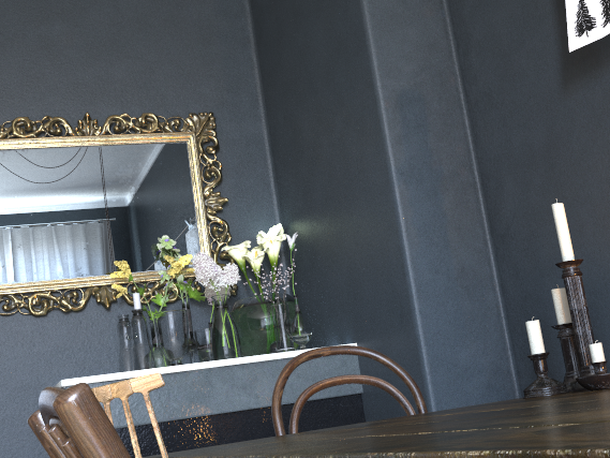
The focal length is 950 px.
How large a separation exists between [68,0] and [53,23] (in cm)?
12

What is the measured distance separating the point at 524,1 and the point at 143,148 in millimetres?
1719

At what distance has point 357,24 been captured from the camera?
10.1 feet

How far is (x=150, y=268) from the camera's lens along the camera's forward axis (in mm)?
3714

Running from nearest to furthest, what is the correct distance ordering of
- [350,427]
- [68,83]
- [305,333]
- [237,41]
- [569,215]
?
[350,427], [569,215], [305,333], [68,83], [237,41]

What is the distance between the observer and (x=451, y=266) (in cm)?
292

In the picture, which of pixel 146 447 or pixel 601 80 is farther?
pixel 146 447

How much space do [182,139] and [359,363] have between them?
48.2 inches

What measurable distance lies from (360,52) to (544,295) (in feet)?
3.21

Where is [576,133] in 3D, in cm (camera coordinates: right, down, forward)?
(72, -25, 253)

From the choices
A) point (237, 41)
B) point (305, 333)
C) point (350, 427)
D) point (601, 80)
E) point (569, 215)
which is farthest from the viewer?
point (237, 41)

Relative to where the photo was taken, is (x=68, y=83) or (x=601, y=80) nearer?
(x=601, y=80)

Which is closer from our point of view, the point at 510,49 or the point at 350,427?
the point at 350,427

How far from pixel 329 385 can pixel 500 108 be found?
41.6 inches

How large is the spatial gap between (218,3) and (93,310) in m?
1.43

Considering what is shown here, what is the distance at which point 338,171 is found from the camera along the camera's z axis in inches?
131

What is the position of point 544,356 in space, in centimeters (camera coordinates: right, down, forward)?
(52, 28, 207)

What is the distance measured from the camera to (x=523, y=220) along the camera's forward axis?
110 inches

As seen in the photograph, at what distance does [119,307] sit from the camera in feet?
12.0

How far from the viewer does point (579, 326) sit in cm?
203

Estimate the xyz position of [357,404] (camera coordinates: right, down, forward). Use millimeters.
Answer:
(180, 603, 3264)

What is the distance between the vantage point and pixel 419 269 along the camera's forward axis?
2.88 m

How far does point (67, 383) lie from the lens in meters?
2.94
